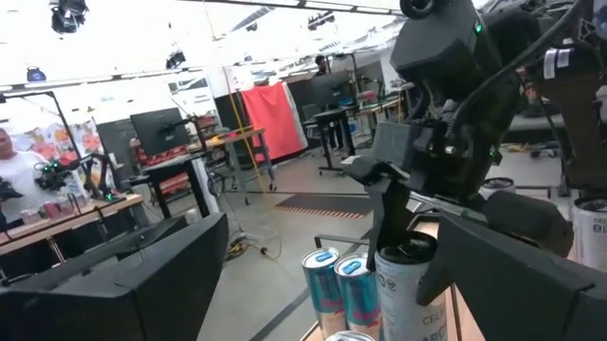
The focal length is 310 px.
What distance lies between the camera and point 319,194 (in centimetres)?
387.1

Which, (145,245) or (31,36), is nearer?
(145,245)

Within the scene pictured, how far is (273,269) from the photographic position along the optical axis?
2.444 meters

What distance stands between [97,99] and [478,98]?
5.149 metres

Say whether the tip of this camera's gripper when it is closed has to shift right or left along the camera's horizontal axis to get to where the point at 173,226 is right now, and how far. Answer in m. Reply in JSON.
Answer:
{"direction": "left", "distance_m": 1.042}

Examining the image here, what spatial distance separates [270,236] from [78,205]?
1622mm

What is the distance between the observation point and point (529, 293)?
0.226 feet

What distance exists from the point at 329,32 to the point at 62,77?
394.7cm

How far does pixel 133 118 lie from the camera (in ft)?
8.922

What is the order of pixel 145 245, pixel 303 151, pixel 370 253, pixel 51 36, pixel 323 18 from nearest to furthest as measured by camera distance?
1. pixel 370 253
2. pixel 145 245
3. pixel 51 36
4. pixel 323 18
5. pixel 303 151

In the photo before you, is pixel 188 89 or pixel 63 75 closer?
pixel 63 75

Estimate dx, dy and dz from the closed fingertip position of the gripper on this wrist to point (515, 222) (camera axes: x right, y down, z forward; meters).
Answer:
(0.123, 0.012, 0.085)

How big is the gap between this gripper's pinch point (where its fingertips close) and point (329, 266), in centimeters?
29.6

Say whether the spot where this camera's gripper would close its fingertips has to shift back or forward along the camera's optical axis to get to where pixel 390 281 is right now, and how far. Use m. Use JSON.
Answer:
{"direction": "forward", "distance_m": 0.148}

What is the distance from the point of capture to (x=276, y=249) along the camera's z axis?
9.038 ft

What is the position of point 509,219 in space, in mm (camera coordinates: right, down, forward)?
(132, 30, 197)

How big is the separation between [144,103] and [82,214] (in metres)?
2.928

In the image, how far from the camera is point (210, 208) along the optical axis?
351.6 cm

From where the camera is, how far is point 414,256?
0.838 ft

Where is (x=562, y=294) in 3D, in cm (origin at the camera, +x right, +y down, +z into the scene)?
(5.1, 2.4, 6.1)

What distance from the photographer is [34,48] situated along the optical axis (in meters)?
3.712

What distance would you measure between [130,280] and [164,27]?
5.484 m

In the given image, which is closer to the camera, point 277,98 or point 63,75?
point 63,75

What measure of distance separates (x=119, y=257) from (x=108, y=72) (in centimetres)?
333.2

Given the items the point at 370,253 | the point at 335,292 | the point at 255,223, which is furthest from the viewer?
the point at 255,223

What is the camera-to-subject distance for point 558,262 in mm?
69

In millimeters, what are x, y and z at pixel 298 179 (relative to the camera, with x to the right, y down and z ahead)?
(-122, 96, 4792)
